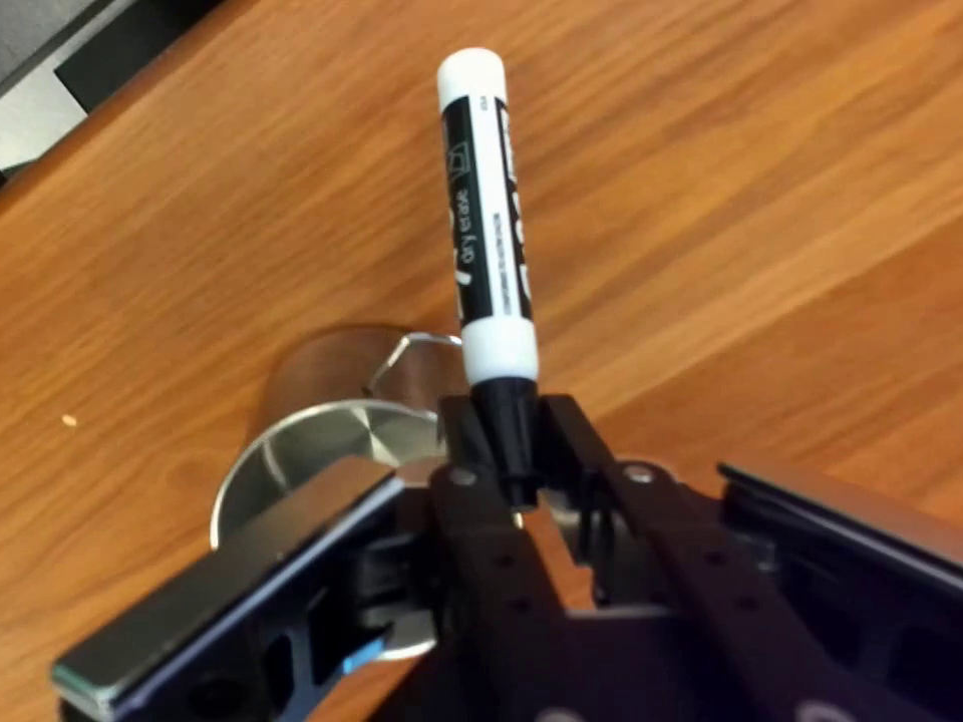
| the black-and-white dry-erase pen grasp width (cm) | 1.6 |
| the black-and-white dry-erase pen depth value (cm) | 16.3 |
